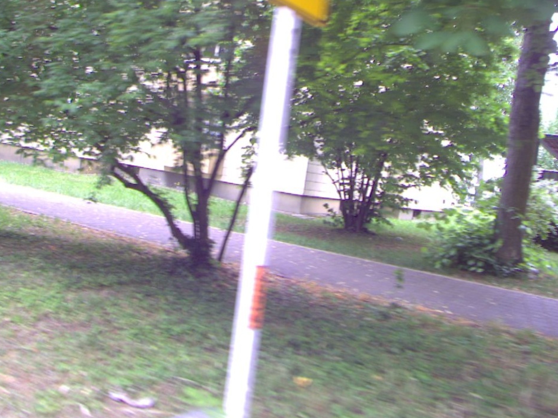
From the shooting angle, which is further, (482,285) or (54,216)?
(54,216)

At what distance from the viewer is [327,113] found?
575 centimetres

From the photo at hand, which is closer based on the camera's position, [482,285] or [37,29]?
[37,29]

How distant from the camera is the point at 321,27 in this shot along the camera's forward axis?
8.10 ft

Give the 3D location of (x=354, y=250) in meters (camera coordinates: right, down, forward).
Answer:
(1.42, 0.75, 11.15)

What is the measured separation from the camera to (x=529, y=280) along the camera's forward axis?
979cm

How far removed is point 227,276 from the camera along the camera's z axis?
7122 millimetres

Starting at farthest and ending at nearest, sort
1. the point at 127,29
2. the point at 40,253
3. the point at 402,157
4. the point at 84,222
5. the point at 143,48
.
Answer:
the point at 84,222 → the point at 40,253 → the point at 402,157 → the point at 143,48 → the point at 127,29

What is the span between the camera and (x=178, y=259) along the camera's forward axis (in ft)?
23.9

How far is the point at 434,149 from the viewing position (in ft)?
14.7

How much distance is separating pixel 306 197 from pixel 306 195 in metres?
0.08

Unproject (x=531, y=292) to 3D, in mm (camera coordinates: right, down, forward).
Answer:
(3744, 1188, 8942)

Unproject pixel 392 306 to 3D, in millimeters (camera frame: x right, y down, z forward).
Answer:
(1213, 1012, 6391)

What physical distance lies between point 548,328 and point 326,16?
533cm

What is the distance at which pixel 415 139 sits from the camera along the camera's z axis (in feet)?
14.8

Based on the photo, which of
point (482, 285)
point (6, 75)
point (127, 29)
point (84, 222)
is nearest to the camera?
point (127, 29)

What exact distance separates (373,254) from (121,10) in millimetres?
8163

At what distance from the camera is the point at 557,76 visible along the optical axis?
8075mm

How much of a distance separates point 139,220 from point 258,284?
4.87 metres

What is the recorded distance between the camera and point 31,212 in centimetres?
1035

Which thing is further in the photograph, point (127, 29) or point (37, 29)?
point (37, 29)

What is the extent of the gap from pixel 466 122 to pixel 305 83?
2.90m

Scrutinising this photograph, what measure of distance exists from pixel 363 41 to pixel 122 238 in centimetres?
615
